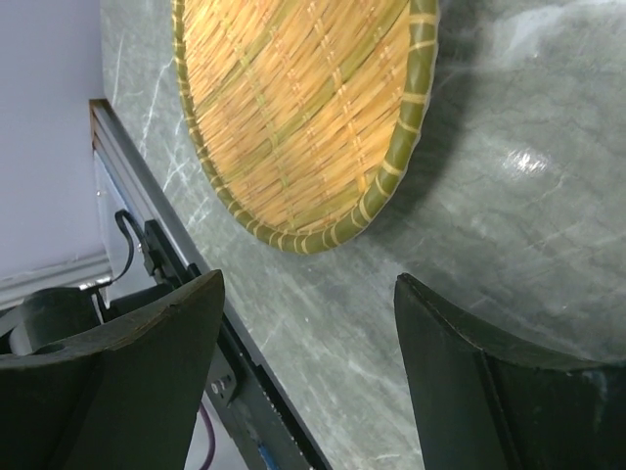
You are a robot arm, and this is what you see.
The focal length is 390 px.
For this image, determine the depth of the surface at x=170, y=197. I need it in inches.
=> 14.2
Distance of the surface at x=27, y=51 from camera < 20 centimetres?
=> No.
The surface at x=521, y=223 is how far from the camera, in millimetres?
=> 124
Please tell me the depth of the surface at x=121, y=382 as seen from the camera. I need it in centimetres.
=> 7.4
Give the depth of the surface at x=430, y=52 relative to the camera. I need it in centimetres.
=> 10.9
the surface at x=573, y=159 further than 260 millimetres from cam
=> No.
